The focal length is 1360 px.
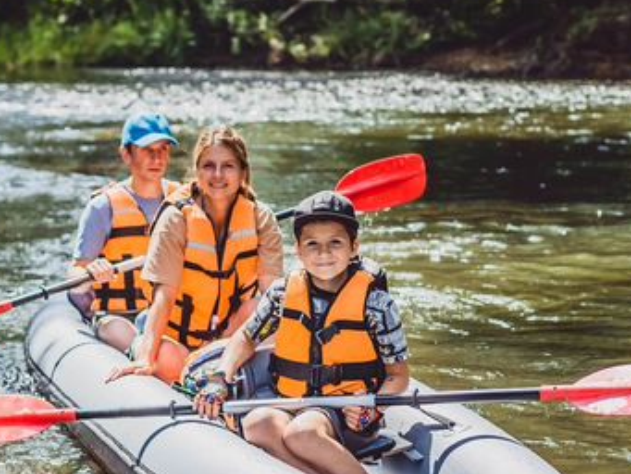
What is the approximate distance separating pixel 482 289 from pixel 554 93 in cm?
984

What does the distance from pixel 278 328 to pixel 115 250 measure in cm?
142

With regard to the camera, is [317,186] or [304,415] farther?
[317,186]

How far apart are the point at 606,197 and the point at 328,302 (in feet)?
18.7

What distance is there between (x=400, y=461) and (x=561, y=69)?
605 inches

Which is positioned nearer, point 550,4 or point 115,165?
point 115,165

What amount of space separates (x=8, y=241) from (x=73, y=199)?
1.50 metres

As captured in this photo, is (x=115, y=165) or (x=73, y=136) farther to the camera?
(x=73, y=136)

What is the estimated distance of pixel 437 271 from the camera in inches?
279

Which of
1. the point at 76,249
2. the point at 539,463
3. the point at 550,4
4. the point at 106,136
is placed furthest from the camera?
the point at 550,4

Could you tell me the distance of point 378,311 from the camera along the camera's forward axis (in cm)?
367

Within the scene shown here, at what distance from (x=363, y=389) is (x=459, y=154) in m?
7.72

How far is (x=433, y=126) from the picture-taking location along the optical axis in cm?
1316

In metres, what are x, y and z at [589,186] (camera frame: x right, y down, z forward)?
(1.91, -0.35, 9.51)

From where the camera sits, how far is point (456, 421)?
368 centimetres

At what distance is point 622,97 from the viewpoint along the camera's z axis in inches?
597

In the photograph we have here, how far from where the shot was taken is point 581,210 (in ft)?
28.3

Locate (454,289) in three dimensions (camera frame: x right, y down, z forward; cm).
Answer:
(68, 26, 664)

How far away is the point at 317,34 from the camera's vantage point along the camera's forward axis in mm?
22349

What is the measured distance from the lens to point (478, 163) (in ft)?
35.4

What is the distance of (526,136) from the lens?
12.3m

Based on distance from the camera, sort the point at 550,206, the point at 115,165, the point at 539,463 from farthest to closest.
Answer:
the point at 115,165 > the point at 550,206 > the point at 539,463

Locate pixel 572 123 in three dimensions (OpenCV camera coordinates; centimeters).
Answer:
(247, -109, 1309)
